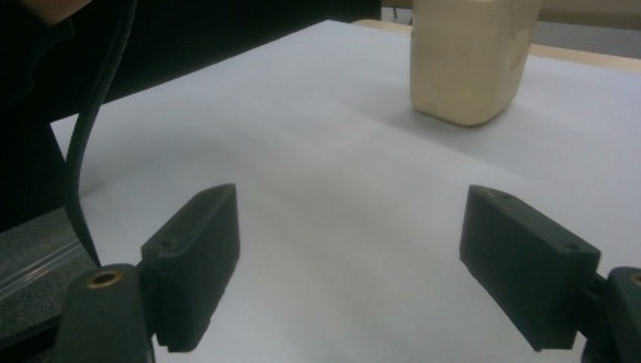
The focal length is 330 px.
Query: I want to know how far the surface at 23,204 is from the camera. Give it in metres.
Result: 1.017
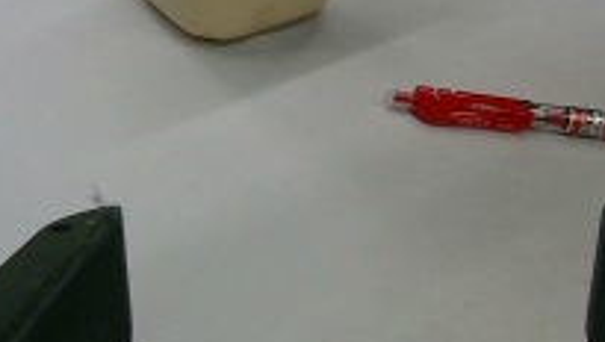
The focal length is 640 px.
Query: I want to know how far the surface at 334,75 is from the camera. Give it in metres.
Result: 0.293
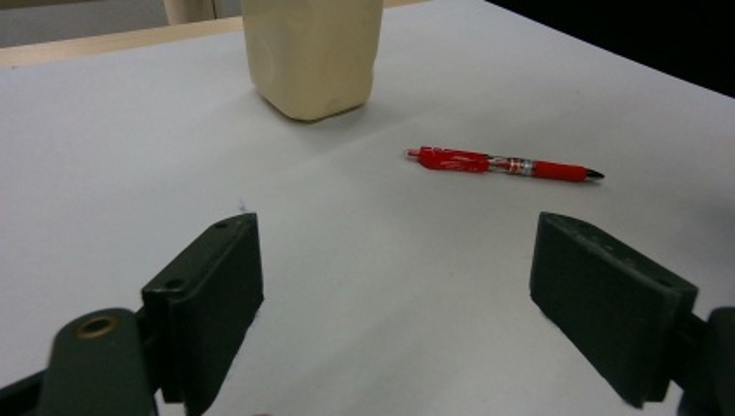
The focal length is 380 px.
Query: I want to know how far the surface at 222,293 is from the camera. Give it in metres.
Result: 0.074
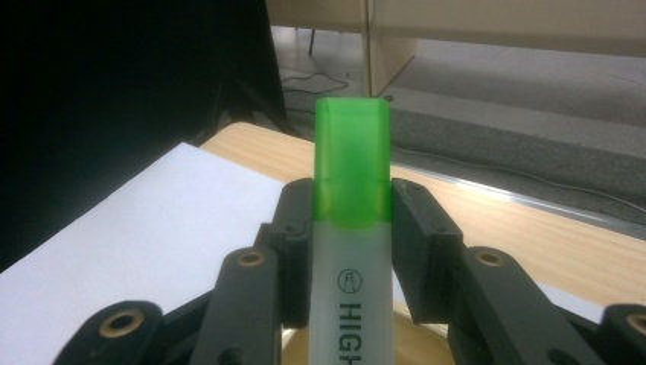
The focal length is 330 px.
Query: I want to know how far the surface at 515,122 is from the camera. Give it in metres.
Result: 1.515
